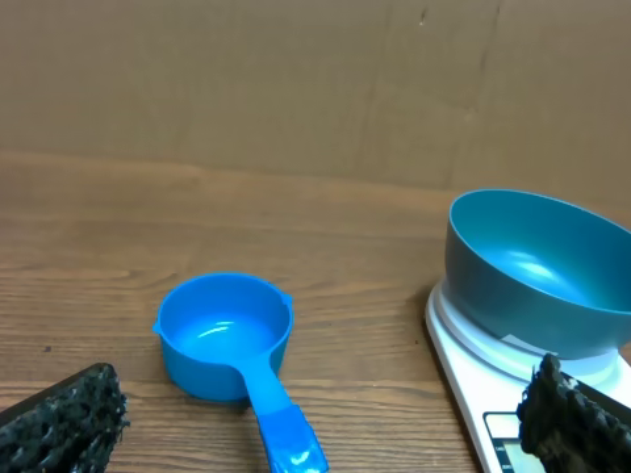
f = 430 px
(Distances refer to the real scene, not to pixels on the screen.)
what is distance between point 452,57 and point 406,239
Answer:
Straight-line distance, point 452,57 to point 406,239: 0.262 metres.
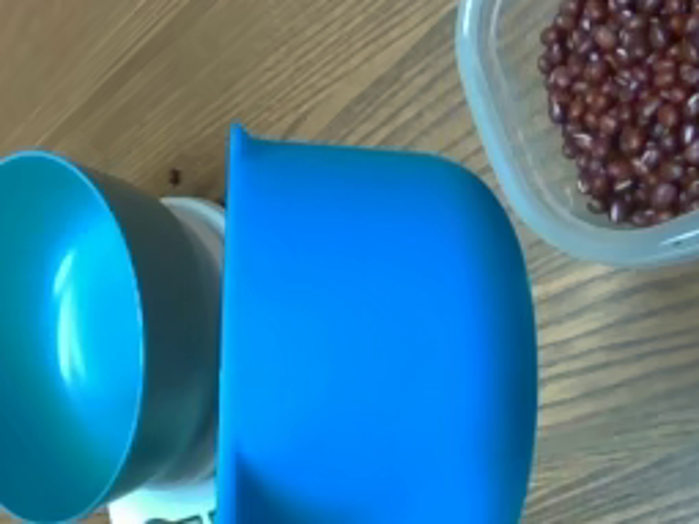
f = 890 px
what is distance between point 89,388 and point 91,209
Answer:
Straight-line distance, point 89,388 to point 91,209: 0.095 metres.
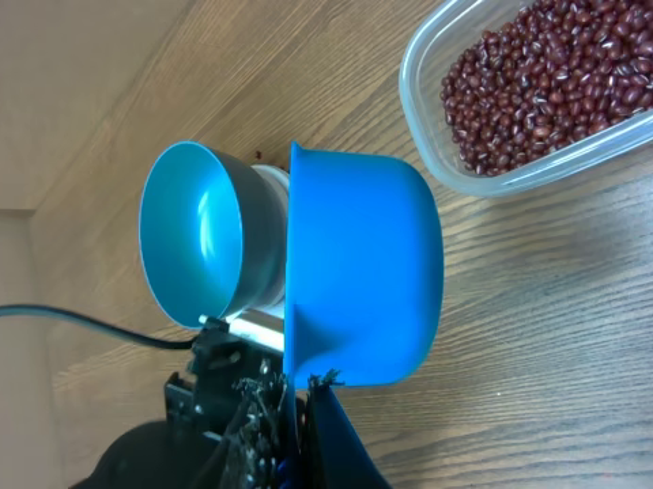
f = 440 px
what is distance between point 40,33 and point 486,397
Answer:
Straight-line distance, point 40,33 to point 486,397: 0.634 metres.
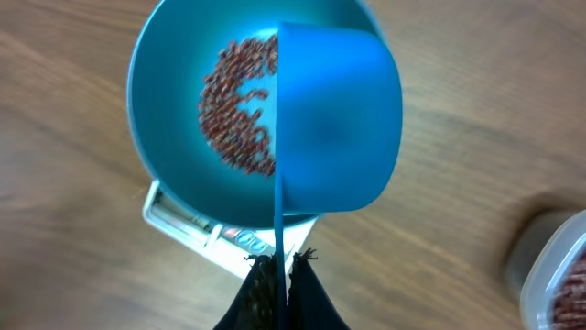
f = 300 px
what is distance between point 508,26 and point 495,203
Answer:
Straight-line distance, point 508,26 to point 495,203: 0.151 metres.
